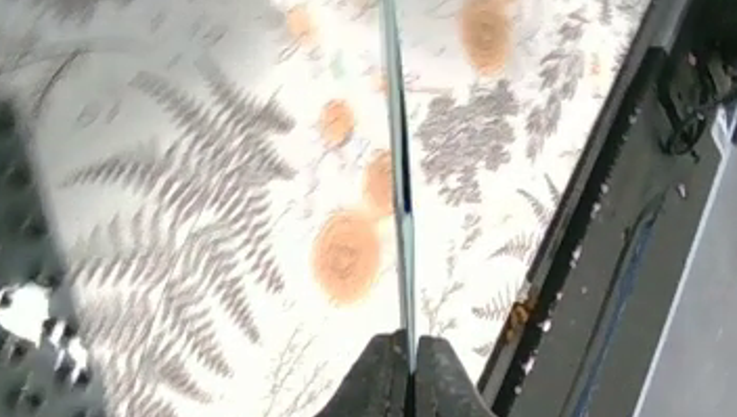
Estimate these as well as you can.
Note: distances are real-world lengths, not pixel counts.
The distance of the spot at pixel 53,107 from the spot at pixel 185,212 is about 5.9 centimeters.
Out of the spot at pixel 168,371 and the spot at pixel 42,388, closest to the camera is the spot at pixel 42,388.
The spot at pixel 185,212 sits 32.4 centimeters from the camera.
